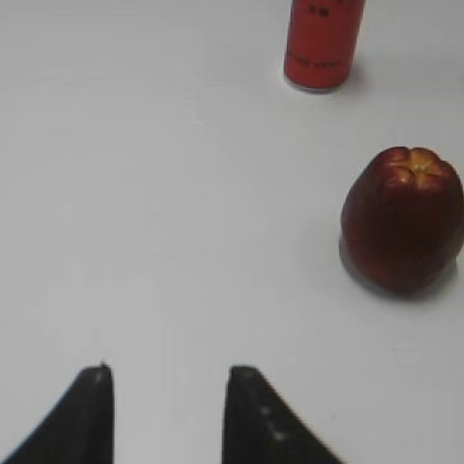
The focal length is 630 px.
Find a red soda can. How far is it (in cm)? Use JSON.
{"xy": [326, 21], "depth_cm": 46.5}
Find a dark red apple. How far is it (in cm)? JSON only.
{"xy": [404, 218], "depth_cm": 34.2}
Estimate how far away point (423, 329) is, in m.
0.371
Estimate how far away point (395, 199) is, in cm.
34.1
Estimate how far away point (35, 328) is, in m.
0.374
